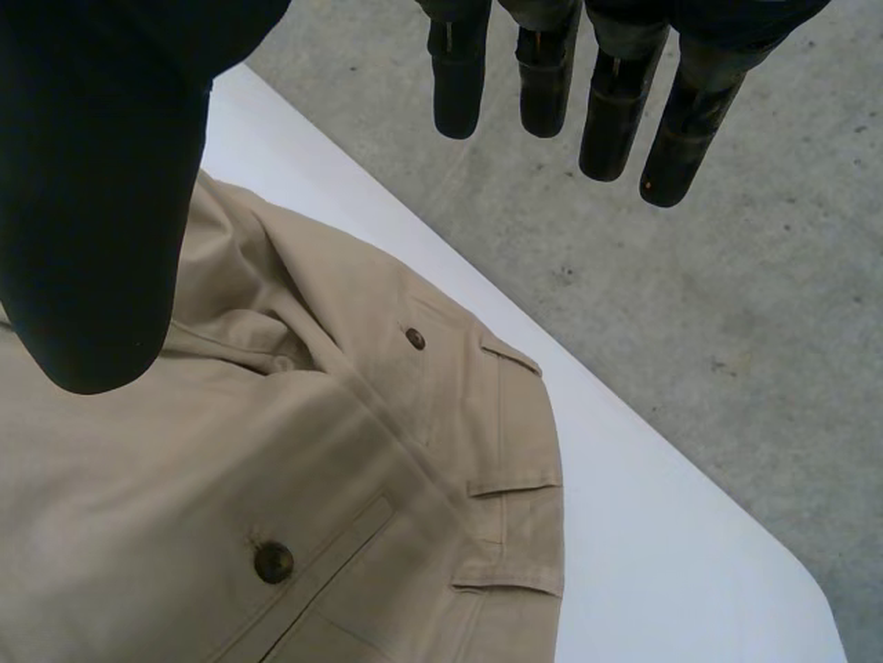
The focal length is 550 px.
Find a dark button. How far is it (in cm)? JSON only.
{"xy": [273, 561], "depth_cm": 22.0}
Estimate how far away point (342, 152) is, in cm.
78.5
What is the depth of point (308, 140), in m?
0.742
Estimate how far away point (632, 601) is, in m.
0.402
